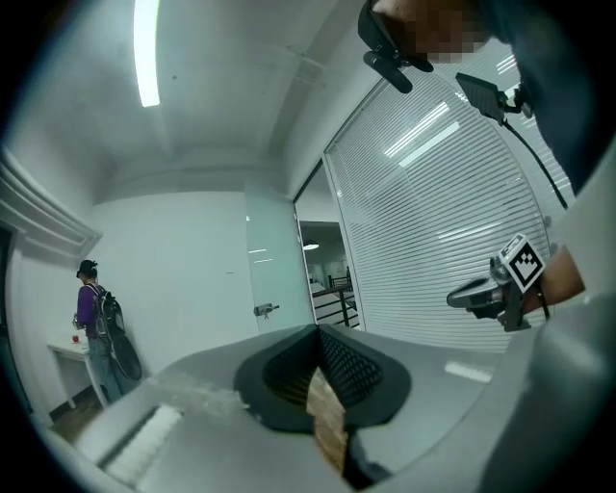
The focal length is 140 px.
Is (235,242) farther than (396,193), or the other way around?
(235,242)

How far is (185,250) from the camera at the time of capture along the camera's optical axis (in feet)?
4.559

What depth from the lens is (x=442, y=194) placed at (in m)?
0.538

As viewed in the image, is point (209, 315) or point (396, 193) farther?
point (209, 315)

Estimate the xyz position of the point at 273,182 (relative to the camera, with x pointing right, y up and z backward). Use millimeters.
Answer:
(-591, 1056, -2178)

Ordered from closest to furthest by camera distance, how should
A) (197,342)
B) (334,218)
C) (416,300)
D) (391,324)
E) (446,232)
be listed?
(446,232) < (416,300) < (391,324) < (197,342) < (334,218)

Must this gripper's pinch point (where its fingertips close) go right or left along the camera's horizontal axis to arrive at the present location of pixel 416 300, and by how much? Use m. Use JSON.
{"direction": "right", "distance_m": 0.583}

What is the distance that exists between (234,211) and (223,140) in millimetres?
1296

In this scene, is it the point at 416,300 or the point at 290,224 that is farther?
the point at 290,224

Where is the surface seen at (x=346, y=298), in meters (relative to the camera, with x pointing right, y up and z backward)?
(0.603, -0.870, -2.372)

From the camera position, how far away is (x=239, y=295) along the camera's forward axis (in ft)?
5.085

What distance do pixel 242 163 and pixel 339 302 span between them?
2.835 m

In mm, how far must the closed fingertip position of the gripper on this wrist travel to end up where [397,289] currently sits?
875

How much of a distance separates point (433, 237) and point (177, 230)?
93.15 inches

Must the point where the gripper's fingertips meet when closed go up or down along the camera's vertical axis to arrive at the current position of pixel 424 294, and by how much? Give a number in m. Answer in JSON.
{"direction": "down", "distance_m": 0.193}

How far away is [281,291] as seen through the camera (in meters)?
1.387

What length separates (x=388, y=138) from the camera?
0.730 m

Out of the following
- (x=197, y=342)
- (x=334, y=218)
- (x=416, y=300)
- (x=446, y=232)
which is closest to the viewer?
(x=446, y=232)

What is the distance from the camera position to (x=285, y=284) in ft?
4.855

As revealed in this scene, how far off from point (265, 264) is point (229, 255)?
0.650m

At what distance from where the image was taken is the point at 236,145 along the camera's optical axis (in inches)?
78.19

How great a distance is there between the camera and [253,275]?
1.121m

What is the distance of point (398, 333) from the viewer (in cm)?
75.7

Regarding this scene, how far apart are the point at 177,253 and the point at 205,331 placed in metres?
0.945

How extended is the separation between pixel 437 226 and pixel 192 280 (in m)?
2.154

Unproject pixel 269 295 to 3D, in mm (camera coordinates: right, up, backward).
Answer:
(-364, -411, -1210)

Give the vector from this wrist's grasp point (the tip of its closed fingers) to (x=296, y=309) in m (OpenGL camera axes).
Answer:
(-0.159, -0.624, -1.416)
